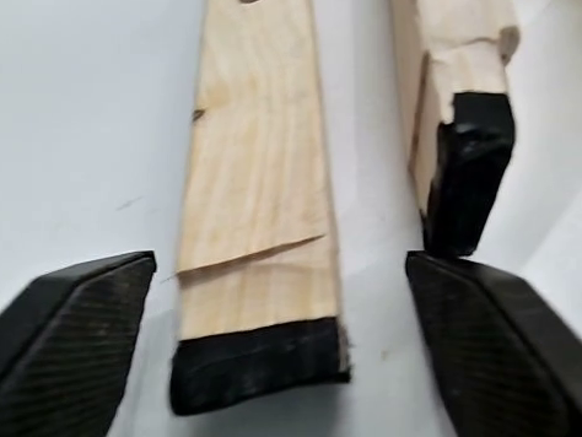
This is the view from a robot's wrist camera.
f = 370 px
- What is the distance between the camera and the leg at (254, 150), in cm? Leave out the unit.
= 10.1
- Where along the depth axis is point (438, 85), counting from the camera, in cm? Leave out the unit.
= 8.2
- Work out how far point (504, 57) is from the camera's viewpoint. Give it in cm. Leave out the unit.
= 8.6
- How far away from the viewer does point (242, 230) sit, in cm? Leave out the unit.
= 8.9
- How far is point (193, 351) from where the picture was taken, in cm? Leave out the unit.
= 8.0
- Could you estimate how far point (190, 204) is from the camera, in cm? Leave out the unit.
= 9.5
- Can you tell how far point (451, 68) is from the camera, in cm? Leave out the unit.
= 8.3
